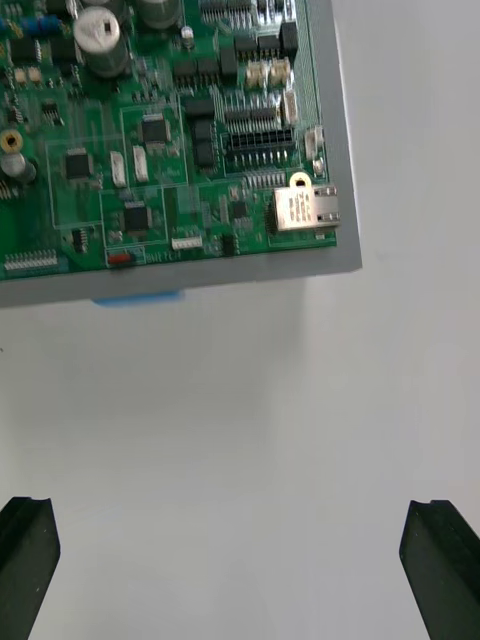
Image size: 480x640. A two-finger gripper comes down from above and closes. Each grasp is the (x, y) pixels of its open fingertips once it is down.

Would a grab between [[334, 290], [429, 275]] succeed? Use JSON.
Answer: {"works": false, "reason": "misses"}

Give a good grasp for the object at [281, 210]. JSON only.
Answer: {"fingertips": [[298, 164], [307, 259]]}

